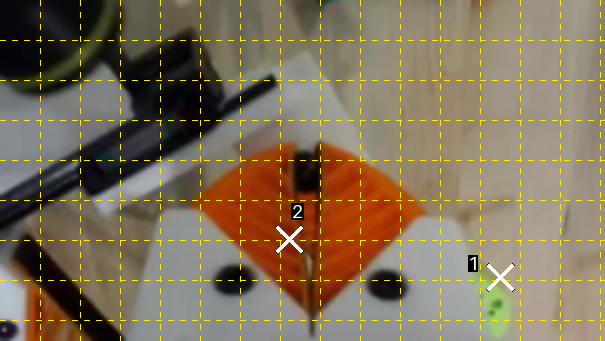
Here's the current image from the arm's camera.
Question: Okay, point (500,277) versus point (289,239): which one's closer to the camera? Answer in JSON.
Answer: {"estimate": "point (289,239)"}

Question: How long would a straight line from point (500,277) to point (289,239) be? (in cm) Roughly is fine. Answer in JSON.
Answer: {"estimate_cm": 36}

